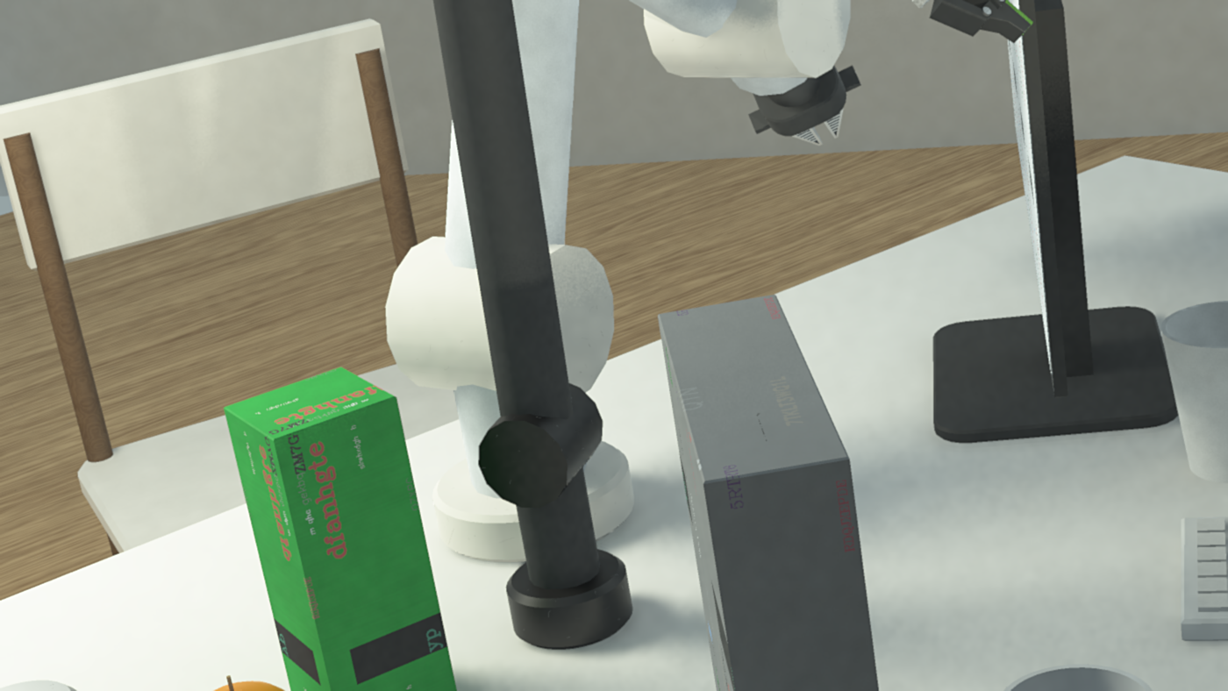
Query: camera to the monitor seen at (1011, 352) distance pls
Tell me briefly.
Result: Around 1.57 m.
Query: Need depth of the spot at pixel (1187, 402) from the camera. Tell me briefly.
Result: 1.32 m from the camera.
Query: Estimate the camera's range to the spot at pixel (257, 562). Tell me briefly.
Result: The camera is 1.45 m from the spot at pixel (257, 562).
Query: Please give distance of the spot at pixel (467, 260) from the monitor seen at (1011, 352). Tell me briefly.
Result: About 0.45 m, straight-line.
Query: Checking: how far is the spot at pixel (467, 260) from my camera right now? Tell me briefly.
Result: Roughly 1.36 m.
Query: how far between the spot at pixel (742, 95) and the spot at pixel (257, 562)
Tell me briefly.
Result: roughly 3.31 m
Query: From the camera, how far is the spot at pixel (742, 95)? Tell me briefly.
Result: About 4.63 m.
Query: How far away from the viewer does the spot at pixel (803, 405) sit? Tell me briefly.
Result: Maybe 0.80 m.
